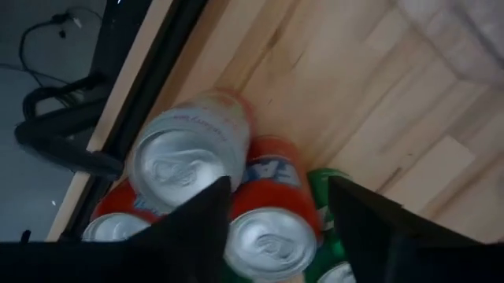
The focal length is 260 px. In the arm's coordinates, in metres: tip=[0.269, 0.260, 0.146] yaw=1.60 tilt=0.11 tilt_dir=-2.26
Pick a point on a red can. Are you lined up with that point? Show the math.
Red can: at (268, 216)
Where the gripper would land: (277, 123)
Offset right in the image ≈ -0.005 m
Offset up in the image ≈ -0.030 m
Image right, in the arm's axes = (cos(yaw), sin(yaw)) = (cos(1.60), sin(1.60)) = (-0.029, 1.000)
Image up, in the arm's axes = (-sin(yaw), cos(yaw)) = (-1.000, -0.029)
Move = offset right * image right + offset up * image up = -0.005 * (-0.029, 1.000) + (-0.030) * (-1.000, -0.029) = (0.030, -0.004) m
New position = tip + move = (0.269, 0.260) + (0.030, -0.004) = (0.299, 0.256) m
Distance to move = sqrt(0.030^2 + (-0.004)^2) = 0.030 m
Lined up (within 0.02 m)? 0.030 >= 0.02, so no
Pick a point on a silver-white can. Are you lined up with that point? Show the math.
Silver-white can: at (189, 149)
Where the gripper would land: (277, 123)
Offset right in the image ≈ -0.046 m
Offset up in the image ≈ 0.010 m, after correcting for the viewing angle (in raw pixels, the point is below the landing spot)
Image right, in the arm's axes = (cos(yaw), sin(yaw)) = (cos(1.60), sin(1.60)) = (-0.029, 1.000)
Image up, in the arm's axes = (-sin(yaw), cos(yaw)) = (-1.000, -0.029)
Move = offset right * image right + offset up * image up = -0.046 * (-0.029, 1.000) + 0.010 * (-1.000, -0.029) = (-0.009, -0.046) m
New position = tip + move = (0.269, 0.260) + (-0.009, -0.046) = (0.260, 0.214) m
Distance to move = sqrt((-0.009)^2 + (-0.046)^2) = 0.047 m
Lined up (within 0.02 m)? 0.047 >= 0.02, so no
